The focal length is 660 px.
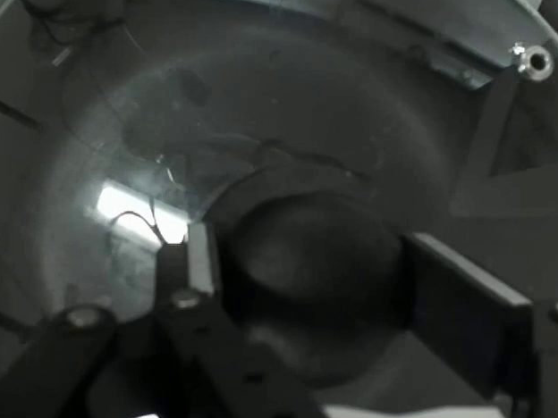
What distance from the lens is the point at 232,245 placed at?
14.7cm

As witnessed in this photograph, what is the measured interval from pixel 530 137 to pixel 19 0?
0.521 feet

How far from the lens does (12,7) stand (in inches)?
7.73

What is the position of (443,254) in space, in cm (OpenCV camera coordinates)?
(3.6, 1.0, 15.5)

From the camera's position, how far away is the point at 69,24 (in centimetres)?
20.0

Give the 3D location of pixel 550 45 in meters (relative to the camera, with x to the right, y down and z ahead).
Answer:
(0.075, -0.046, 0.197)

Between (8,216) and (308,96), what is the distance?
3.96 inches

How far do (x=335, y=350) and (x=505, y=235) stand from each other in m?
0.077

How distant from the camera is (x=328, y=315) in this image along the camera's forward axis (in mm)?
142

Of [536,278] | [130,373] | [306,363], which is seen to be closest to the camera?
[130,373]

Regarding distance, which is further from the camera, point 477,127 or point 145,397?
point 477,127

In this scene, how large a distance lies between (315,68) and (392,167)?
0.037 metres

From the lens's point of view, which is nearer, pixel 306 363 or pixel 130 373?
pixel 130 373

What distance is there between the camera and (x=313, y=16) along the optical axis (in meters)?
0.199

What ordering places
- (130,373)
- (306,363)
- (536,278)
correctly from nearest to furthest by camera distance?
1. (130,373)
2. (306,363)
3. (536,278)

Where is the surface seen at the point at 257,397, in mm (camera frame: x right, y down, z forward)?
(-3, 27, 94)

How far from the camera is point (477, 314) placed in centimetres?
13.4

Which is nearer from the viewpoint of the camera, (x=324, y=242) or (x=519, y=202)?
(x=324, y=242)

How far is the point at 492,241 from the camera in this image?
0.644 feet

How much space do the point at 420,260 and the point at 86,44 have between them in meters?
0.121

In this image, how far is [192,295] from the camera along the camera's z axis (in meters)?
0.127

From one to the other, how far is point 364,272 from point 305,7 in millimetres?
92

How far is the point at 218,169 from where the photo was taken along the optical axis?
0.196m
